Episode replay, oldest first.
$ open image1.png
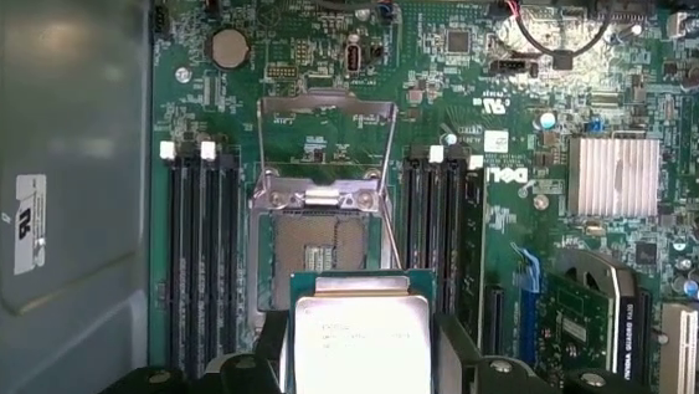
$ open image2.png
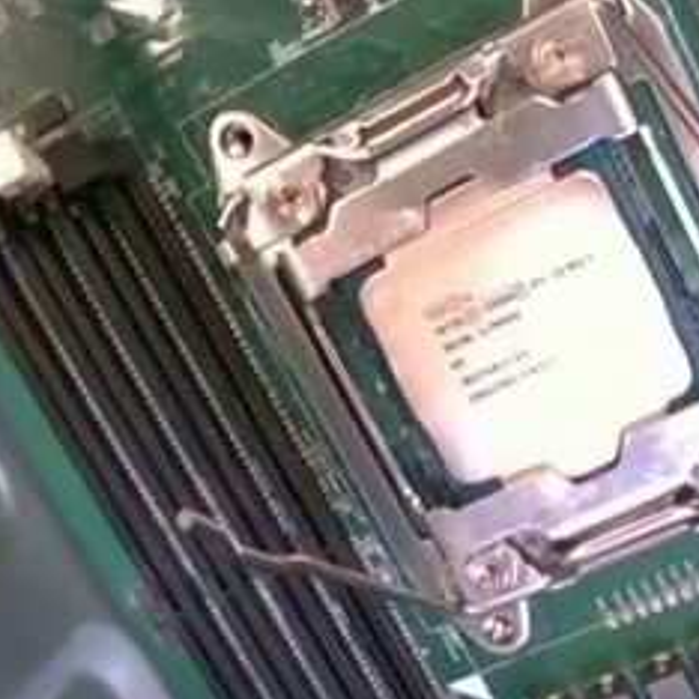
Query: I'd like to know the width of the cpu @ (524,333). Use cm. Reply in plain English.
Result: Around 4.3 cm across.
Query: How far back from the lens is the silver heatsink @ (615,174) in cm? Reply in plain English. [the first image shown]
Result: Its depth is about 25.8 cm.
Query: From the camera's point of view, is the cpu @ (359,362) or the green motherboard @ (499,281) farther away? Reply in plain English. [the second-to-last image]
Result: The green motherboard is deeper.
